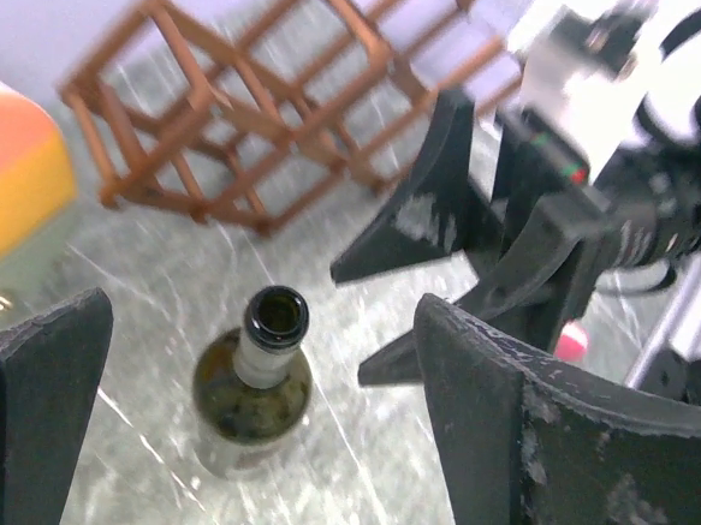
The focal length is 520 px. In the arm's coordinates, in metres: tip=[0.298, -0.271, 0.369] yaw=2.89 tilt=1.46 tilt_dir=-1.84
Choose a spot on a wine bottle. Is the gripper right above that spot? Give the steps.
Wine bottle: pixel (253, 381)
Where the gripper would land: (225, 437)
Offset right in the image ≈ 0.011 m
Offset up in the image ≈ 0.021 m
Image right, in the arm's axes = (cos(yaw), sin(yaw)) = (cos(2.89), sin(2.89)) = (-0.969, 0.249)
Image up, in the arm's axes = (-sin(yaw), cos(yaw)) = (-0.249, -0.969)
Move = offset right × image right + offset up × image up = 0.011 × (-0.969, 0.249) + 0.021 × (-0.249, -0.969) = (-0.016, -0.018) m
Target = tip + move = (0.298, -0.271) + (-0.016, -0.018) = (0.282, -0.289) m
Length of the move = √((-0.016)² + (-0.018)²) = 0.024 m
Lined up (within 0.02 m)? 0.024 ≥ 0.02, so no
